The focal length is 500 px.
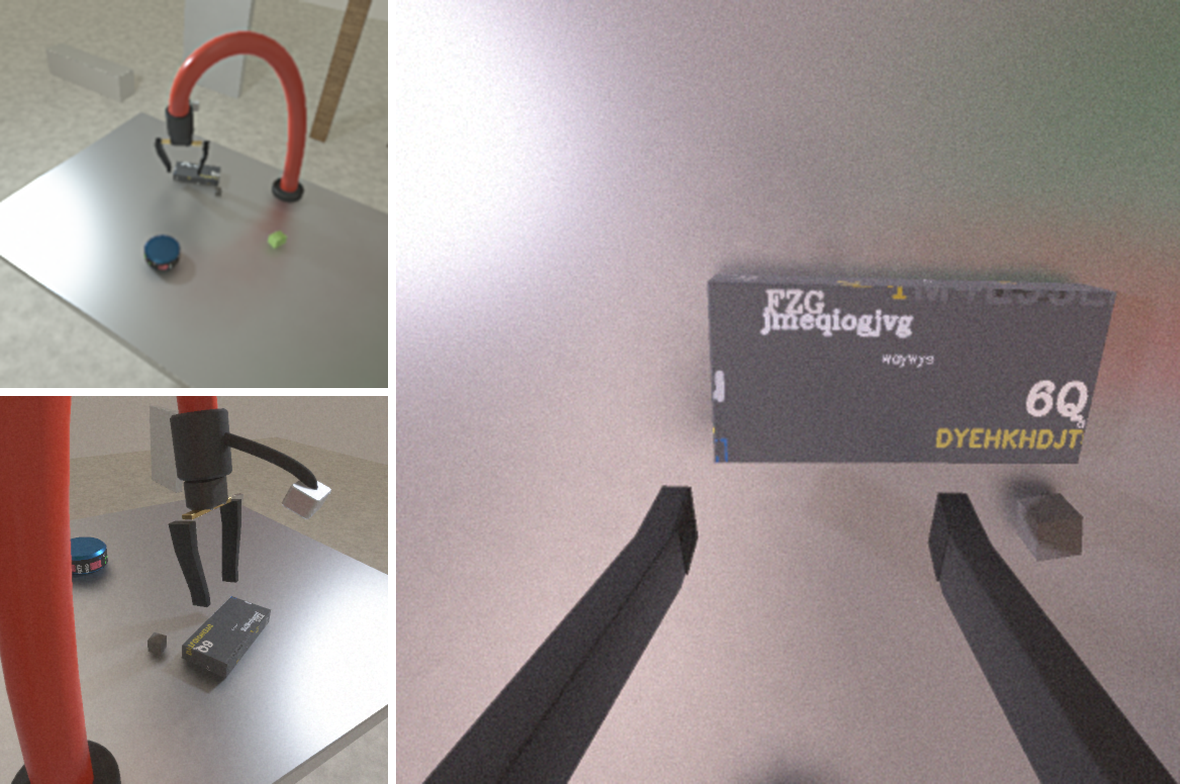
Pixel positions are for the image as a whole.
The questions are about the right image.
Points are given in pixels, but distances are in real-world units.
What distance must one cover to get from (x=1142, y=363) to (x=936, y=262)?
94 mm

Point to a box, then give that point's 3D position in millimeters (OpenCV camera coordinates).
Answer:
[902,370], at (39, -7, 166)

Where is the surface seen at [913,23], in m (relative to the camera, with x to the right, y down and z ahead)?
(0.039, -0.113, 0.152)

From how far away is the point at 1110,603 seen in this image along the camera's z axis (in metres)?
0.227

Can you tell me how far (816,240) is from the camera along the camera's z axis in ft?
0.570

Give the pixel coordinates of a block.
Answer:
(1049, 526)

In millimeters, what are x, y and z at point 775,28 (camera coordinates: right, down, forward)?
(-3, -110, 153)

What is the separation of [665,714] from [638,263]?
0.697 ft

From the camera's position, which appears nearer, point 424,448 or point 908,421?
point 908,421

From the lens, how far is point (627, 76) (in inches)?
6.21

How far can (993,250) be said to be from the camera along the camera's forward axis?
175mm

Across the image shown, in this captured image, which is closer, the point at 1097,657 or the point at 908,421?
the point at 908,421

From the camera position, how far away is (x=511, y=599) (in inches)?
8.81

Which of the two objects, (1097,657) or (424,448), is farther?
(1097,657)

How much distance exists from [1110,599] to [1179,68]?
0.216m

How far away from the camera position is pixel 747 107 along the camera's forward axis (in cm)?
16.0

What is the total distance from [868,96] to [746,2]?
0.045 m

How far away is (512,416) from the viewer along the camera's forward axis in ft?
0.640

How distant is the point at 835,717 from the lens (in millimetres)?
249
